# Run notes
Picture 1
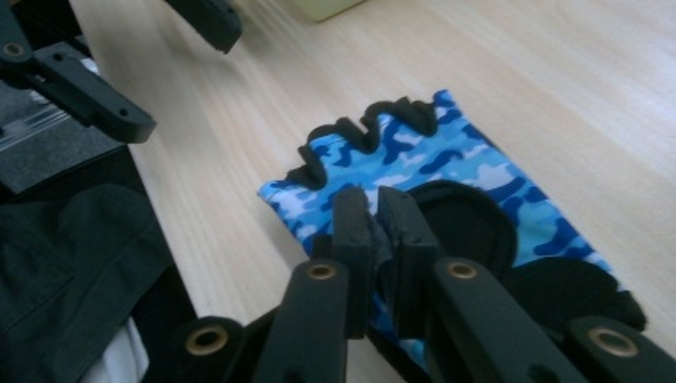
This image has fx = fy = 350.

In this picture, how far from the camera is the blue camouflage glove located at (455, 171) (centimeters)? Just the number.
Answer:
12.7
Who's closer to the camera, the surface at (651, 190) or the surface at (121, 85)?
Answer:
surface at (651, 190)
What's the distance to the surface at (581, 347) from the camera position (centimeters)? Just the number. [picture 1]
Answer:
5.3
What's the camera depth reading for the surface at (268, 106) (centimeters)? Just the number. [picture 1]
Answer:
18.4
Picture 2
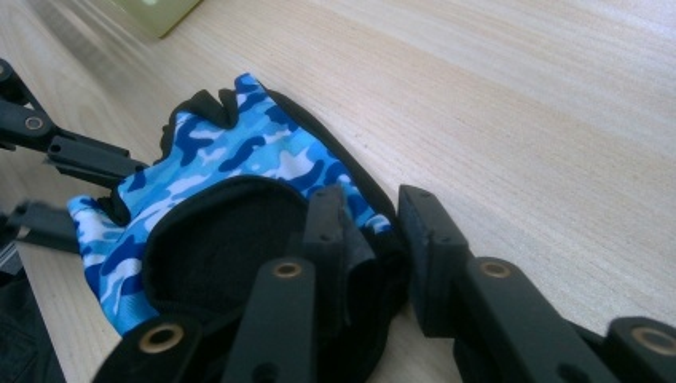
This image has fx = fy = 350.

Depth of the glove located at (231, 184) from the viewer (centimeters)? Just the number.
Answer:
10.2
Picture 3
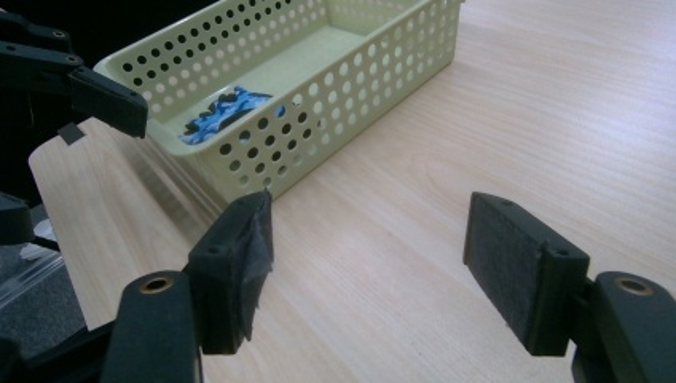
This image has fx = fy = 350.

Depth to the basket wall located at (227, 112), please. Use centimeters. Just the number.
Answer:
32.9
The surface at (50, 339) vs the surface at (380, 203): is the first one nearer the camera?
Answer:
Nope.
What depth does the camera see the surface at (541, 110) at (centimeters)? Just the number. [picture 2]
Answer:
11.9
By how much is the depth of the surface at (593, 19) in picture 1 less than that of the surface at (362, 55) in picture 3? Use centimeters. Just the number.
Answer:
6.2
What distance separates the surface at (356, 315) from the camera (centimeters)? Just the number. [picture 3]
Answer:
20.6
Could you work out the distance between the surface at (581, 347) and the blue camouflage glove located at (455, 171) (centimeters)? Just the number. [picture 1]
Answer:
8.0
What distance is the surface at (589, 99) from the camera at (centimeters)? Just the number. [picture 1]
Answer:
16.8
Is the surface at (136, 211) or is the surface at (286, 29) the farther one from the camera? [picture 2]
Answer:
surface at (286, 29)
